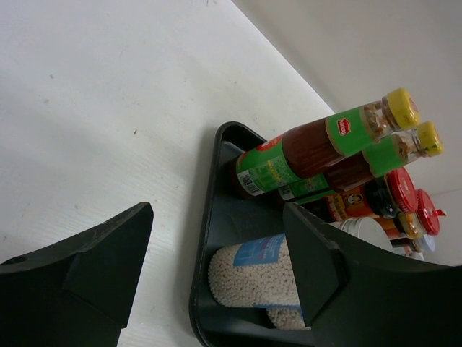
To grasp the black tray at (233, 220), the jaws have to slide right.
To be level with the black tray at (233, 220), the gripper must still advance 81 millimetres.
